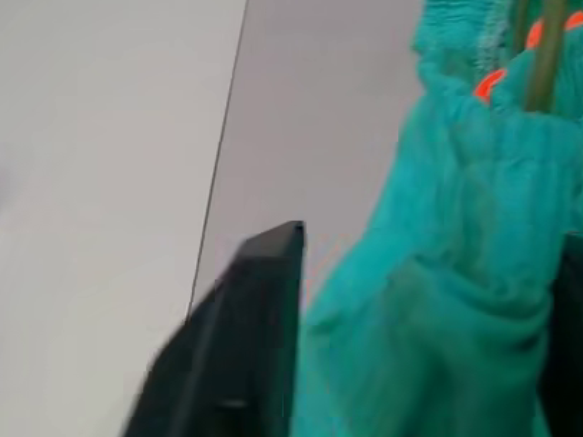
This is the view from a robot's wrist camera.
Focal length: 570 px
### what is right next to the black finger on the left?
the bunched-up cloth

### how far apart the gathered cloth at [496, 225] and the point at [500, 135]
About 1.5cm.

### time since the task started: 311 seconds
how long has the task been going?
it's been going for 311 seconds.

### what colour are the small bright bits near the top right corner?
orange-red

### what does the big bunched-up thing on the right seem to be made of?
fabric

